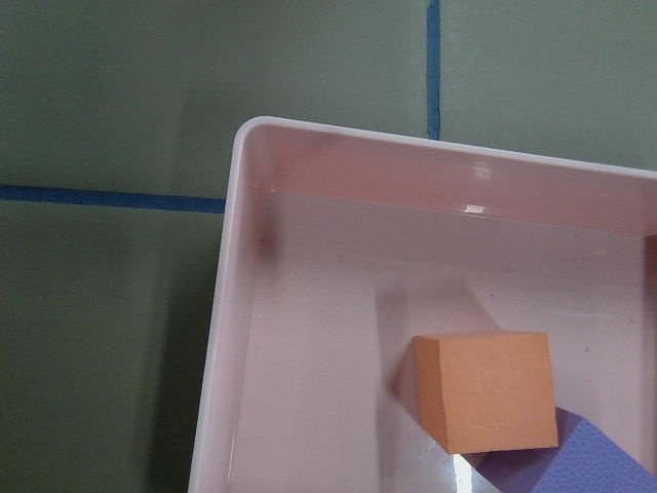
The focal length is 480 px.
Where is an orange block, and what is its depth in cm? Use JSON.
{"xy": [485, 382], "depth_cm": 26.5}
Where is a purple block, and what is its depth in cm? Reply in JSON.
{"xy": [587, 462], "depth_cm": 26.5}
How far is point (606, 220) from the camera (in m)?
0.324
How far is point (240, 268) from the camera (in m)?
0.260
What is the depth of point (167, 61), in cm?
33.3
